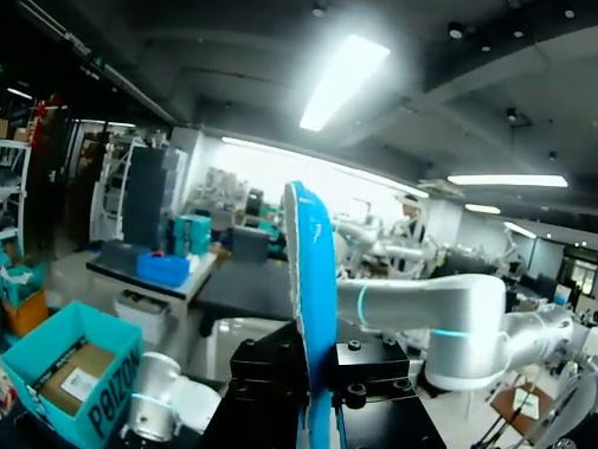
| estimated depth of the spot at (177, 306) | 128 cm |
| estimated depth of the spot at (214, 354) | 119 cm |
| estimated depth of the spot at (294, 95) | 358 cm |
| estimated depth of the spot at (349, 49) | 150 cm |
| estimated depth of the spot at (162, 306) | 157 cm |
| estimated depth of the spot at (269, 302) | 146 cm |
